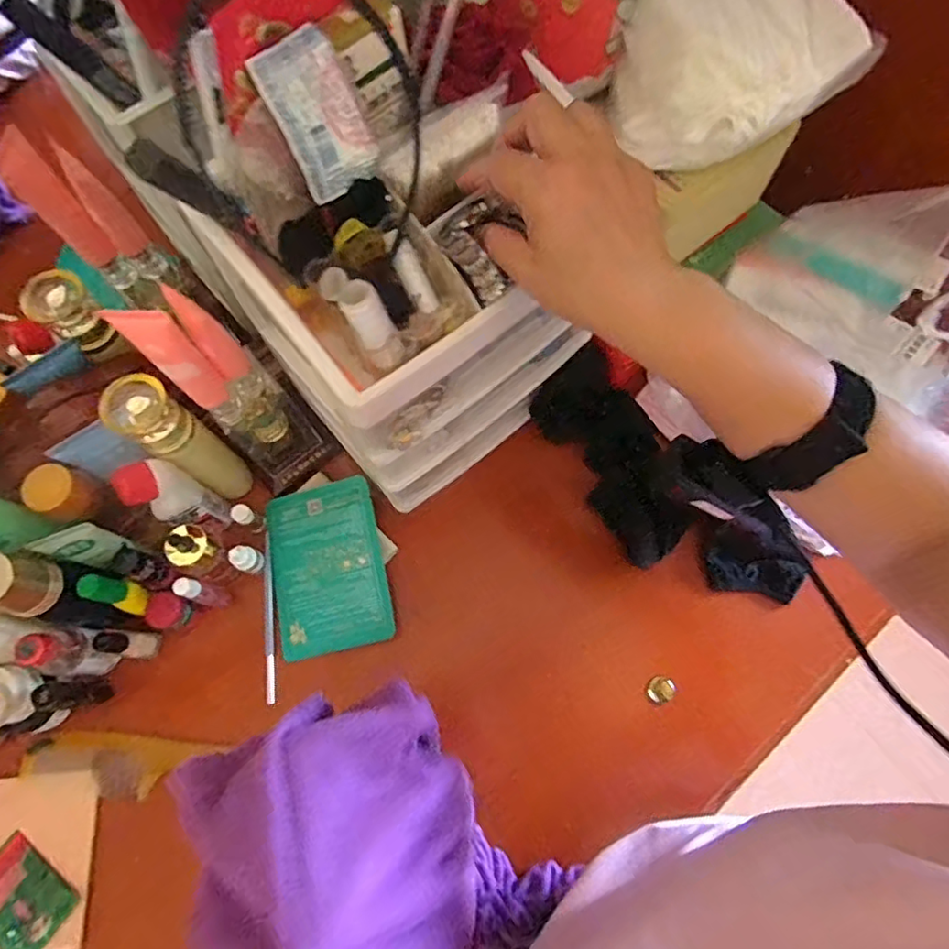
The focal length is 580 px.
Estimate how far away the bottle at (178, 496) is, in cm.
47.1
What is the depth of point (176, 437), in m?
0.454
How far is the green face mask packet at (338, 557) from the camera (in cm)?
51.8
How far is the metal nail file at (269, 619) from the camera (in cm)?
51.2
